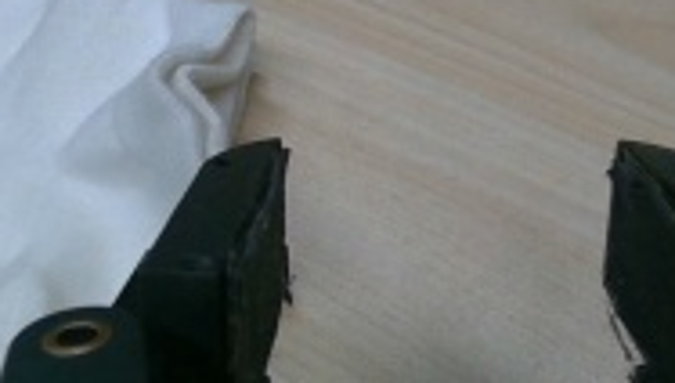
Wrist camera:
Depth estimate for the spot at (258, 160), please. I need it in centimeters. 9.3 cm
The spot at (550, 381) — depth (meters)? 0.129 m
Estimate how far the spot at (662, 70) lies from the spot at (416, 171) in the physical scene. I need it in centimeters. 5.8 cm
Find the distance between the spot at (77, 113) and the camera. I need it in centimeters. 16.0 cm
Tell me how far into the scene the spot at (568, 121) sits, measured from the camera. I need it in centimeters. 15.8 cm
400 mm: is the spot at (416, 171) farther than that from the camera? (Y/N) N
